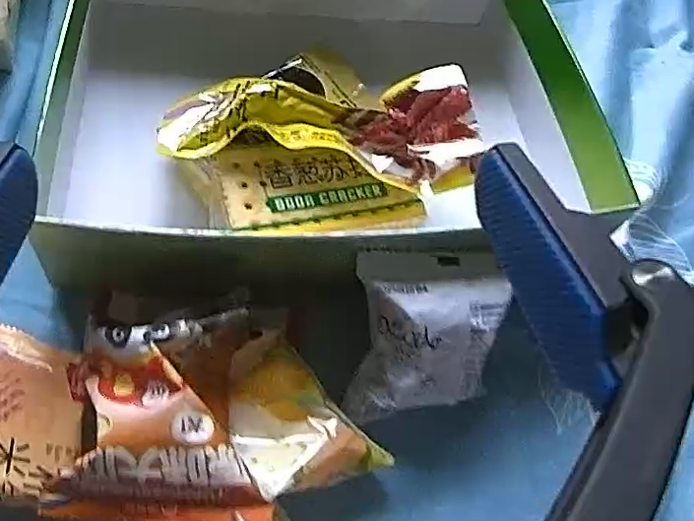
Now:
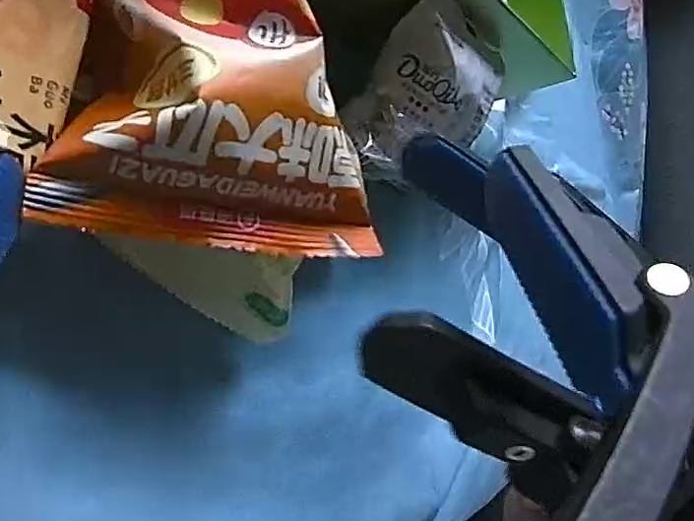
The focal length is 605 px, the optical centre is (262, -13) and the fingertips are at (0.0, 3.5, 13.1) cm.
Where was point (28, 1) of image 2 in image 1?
[41, 404]
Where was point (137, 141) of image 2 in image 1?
[77, 472]
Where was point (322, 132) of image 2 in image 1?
[191, 453]
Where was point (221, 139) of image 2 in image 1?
[119, 467]
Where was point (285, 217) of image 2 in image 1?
[195, 505]
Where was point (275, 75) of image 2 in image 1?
[145, 424]
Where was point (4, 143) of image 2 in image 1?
[31, 482]
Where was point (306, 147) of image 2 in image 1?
[182, 463]
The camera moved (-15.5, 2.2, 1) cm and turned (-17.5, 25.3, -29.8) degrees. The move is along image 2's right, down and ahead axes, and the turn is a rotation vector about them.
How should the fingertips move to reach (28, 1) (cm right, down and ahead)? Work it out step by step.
Match in image 1: (41, 404)
Lens distortion: too large to triangulate
Estimated depth ≈ 13.3 cm
Right of the camera ≈ -5.5 cm
Down from the camera ≈ 0.3 cm
From the fingertips = (right, down, depth) - fingertips = (-5.5, 0.3, 13.3) - (0.0, 3.5, 13.1) = (-5.5, -3.2, 0.2) cm
Between the fingers? no
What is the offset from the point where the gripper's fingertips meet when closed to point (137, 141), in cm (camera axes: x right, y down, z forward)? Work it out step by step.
Match in image 1: (77, 472)
Lens distortion: too large to triangulate
Estimated depth ≈ 11.3 cm
Right of the camera = (x - centre x) × depth / focal length = (137 - 262) × 11.3 / 605 = -2.3 cm
Down from the camera = (y - centre y) × depth / focal length = (141 - (-13)) × 11.3 / 605 = 2.9 cm
From the fingertips = (right, down, depth) - fingertips = (-2.3, 2.9, 11.3) - (0.0, 3.5, 13.1) = (-2.3, -0.6, -1.8) cm
Between the fingers? maybe
